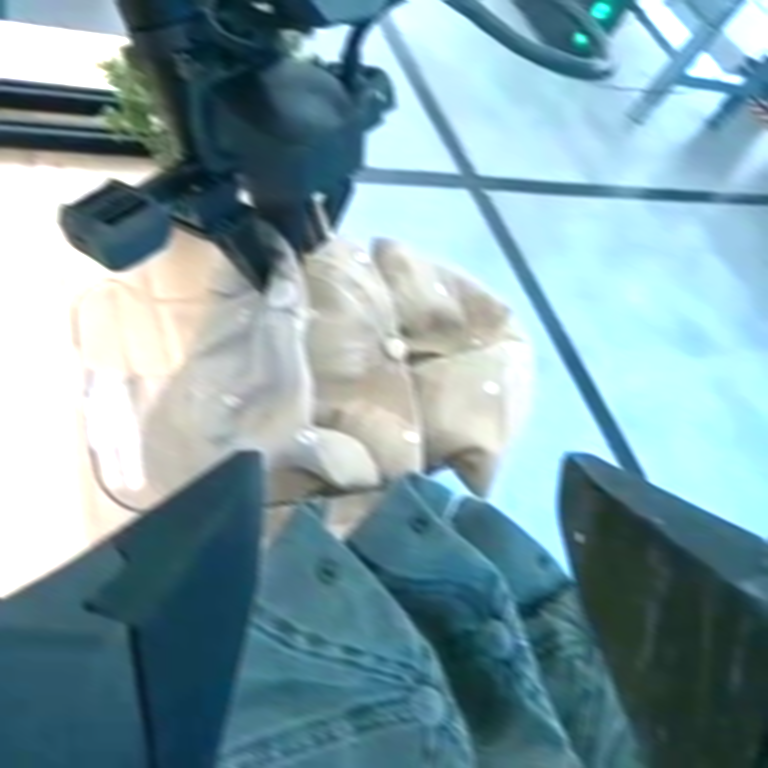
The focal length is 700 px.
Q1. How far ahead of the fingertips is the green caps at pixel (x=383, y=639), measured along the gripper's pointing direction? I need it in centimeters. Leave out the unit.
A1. 15.0

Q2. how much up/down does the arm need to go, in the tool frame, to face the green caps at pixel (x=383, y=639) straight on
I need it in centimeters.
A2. down by 15.6

